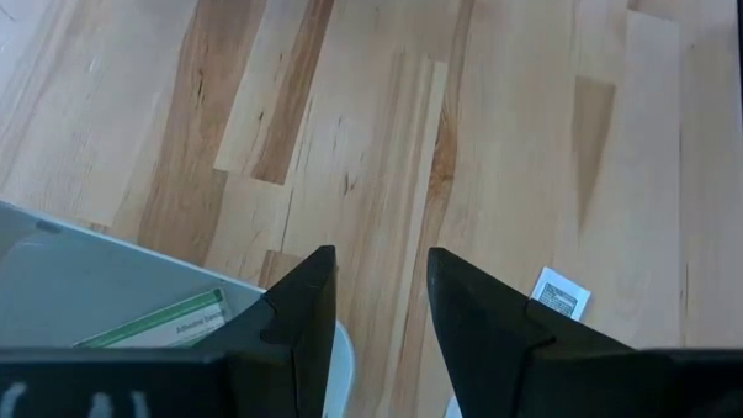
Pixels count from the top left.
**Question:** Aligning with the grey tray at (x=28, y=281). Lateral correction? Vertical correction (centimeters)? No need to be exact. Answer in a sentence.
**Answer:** Jog 18 cm left and 6 cm down.

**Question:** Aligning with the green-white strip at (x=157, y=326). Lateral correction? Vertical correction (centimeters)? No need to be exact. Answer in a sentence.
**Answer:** Jog 11 cm left and 8 cm down.

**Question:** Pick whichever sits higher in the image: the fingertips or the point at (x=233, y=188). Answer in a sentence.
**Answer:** The point at (x=233, y=188) is higher in the image.

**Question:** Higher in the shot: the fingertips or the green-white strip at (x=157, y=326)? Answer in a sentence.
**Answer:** In the shot, the fingertips appear higher than the green-white strip at (x=157, y=326).

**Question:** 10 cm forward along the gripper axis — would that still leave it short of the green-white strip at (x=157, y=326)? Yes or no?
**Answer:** No.

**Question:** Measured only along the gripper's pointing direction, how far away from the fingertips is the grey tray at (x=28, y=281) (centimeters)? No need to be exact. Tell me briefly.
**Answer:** 9 cm in the pointing direction.

